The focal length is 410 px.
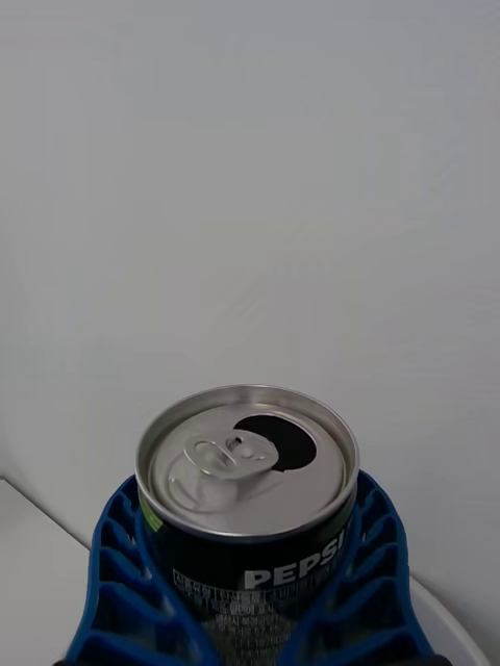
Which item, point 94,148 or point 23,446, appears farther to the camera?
point 23,446

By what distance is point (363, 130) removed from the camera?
0.17m

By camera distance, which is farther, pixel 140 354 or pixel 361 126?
pixel 140 354

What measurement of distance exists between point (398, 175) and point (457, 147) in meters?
0.02

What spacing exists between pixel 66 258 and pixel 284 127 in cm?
21.6

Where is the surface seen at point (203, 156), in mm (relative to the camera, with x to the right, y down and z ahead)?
(-23, -97, 219)

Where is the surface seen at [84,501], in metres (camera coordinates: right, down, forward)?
(-0.187, 0.192, 0.473)

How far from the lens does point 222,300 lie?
246 millimetres

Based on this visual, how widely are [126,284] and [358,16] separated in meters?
0.21

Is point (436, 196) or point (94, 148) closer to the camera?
point (436, 196)

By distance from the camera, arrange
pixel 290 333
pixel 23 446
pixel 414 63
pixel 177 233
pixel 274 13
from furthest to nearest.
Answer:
pixel 23 446 → pixel 177 233 → pixel 290 333 → pixel 274 13 → pixel 414 63

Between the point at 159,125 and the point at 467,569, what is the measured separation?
289 mm

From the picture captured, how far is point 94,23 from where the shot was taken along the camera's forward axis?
0.764ft

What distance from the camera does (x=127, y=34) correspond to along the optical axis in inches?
8.73

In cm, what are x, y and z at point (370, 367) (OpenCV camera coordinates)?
(6.2, 1.6, 20.4)

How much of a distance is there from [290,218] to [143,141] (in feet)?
0.35

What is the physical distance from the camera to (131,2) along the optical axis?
0.701ft

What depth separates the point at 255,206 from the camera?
21.1 centimetres

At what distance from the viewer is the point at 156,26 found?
210 mm

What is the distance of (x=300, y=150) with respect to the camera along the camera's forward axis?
188 millimetres

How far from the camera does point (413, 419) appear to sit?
20.0 centimetres

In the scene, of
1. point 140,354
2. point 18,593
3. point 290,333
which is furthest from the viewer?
point 18,593

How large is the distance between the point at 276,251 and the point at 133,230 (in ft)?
0.36
